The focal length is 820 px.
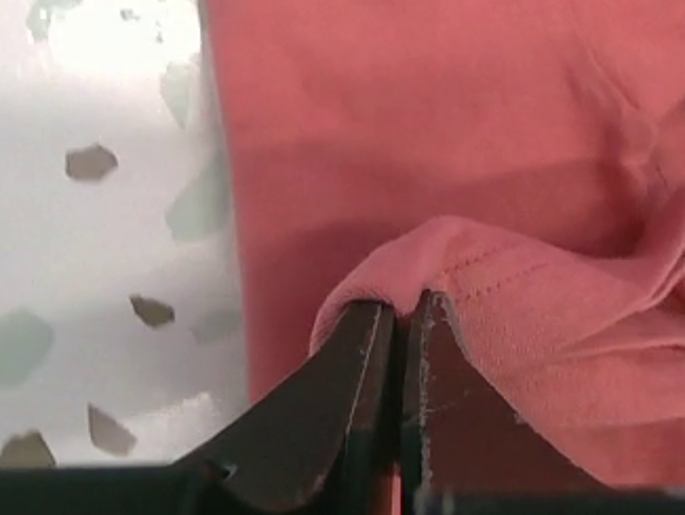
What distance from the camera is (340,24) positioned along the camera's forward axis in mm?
186

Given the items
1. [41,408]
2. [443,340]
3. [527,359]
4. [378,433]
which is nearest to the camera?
[378,433]

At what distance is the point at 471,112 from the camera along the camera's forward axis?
19.7 cm

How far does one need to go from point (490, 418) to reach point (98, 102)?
0.415ft

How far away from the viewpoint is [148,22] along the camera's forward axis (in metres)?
0.182

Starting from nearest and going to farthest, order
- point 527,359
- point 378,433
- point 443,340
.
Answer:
point 378,433
point 443,340
point 527,359

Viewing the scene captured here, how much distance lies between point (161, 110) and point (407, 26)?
5.9 cm

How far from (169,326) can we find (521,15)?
11.1 cm

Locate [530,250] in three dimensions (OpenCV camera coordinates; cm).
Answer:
(3.8, -0.2, 16.3)

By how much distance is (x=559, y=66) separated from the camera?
0.658 feet

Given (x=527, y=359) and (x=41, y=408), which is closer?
(x=527, y=359)

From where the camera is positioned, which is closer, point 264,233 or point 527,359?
point 527,359

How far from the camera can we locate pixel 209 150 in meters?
0.191

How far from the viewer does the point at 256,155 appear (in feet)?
0.615

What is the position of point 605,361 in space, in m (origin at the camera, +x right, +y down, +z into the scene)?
(0.056, 0.022, 0.173)

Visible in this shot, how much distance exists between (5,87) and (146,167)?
0.106 feet

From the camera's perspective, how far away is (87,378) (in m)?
0.191

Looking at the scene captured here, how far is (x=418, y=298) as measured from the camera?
5.42 inches

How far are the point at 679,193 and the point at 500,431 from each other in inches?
5.38

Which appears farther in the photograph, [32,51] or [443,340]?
[32,51]

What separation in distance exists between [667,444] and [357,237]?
9.4 cm

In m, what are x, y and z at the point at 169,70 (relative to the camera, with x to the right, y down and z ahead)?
(-0.038, -0.042, 0.185)

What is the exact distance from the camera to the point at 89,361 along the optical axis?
191 mm
